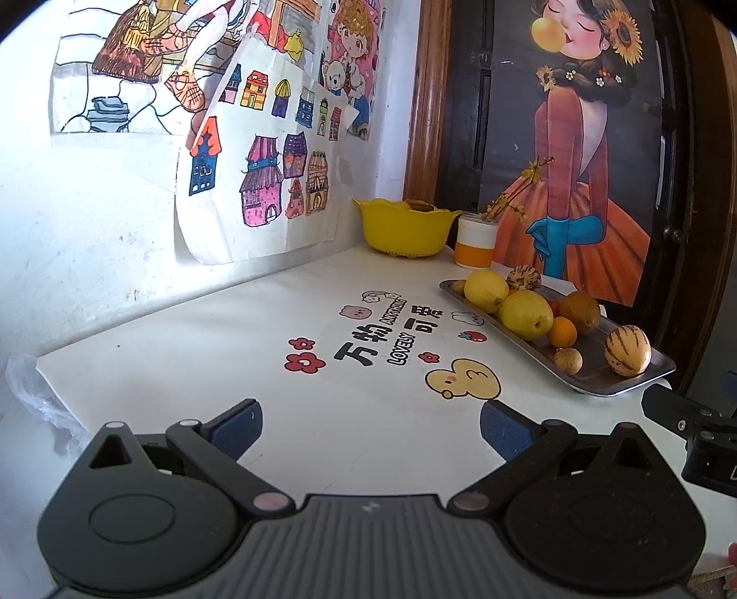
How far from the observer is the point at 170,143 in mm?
235

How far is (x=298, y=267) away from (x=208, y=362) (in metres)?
0.291

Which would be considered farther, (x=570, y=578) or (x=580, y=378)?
(x=580, y=378)

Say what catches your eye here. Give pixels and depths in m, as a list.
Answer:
- brown fruit (581,312): 0.353 m
- striped melon (628,349): 0.258 m
- tray (599,390): 0.232 m
- white-and-orange cup (477,245): 0.620 m
- white worktop (231,350): 0.249 m
- yellow pear (525,314): 0.317 m

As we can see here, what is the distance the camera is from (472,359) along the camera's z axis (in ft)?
0.973

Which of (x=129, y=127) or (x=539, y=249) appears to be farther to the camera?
(x=539, y=249)

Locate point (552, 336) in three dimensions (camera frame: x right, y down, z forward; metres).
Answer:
(0.193, 0.018, 0.327)

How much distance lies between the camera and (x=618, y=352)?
266 mm

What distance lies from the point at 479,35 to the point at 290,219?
89.0cm

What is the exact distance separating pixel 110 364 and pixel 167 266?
0.433ft

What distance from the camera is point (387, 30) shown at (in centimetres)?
58.3

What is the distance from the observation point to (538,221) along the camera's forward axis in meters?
0.894

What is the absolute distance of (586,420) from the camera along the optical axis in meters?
0.214

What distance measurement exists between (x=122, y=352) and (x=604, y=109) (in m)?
1.211

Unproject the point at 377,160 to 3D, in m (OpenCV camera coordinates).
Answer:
(0.016, -0.379, 0.750)

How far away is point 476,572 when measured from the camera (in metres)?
0.040

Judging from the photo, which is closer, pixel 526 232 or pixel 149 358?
pixel 149 358

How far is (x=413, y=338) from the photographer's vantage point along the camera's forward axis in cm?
32.4
